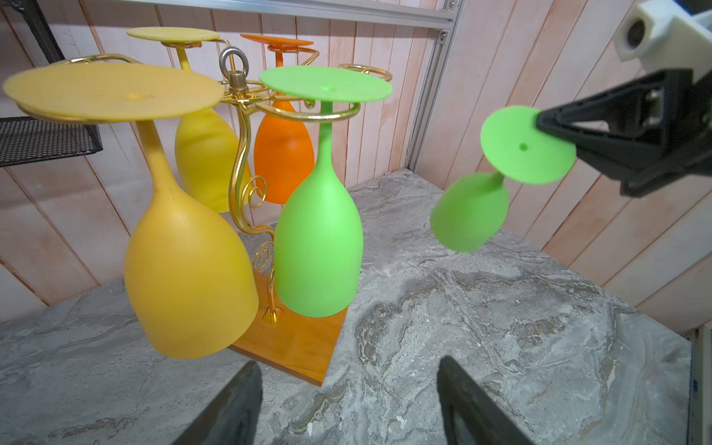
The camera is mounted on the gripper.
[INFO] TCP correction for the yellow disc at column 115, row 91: left: 9.9 cm / up: 8.9 cm
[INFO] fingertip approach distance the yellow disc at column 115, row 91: 5.6 cm
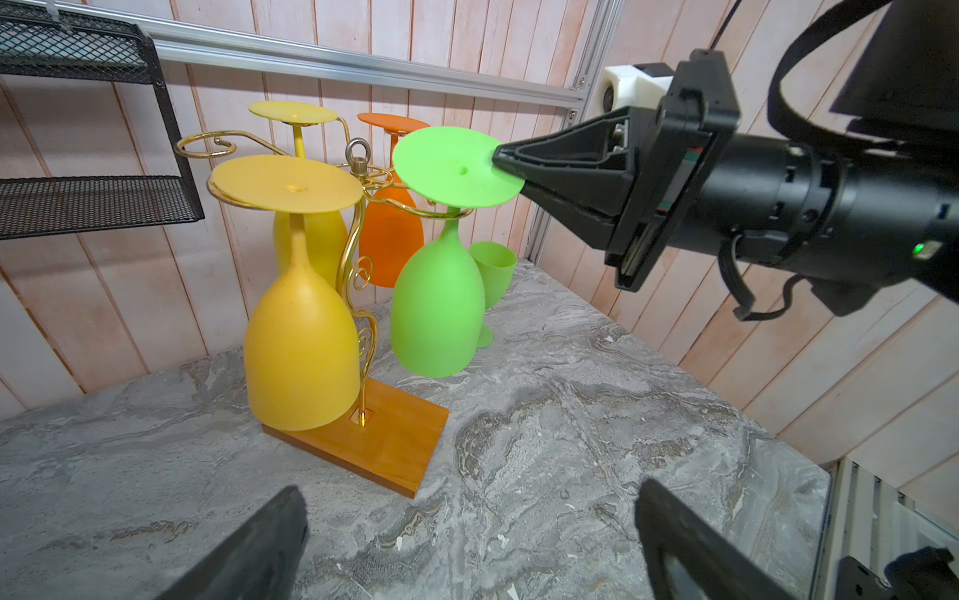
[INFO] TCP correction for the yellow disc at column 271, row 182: left: 10.9 cm / up: 6.2 cm
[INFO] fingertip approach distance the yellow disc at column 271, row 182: 13.0 cm
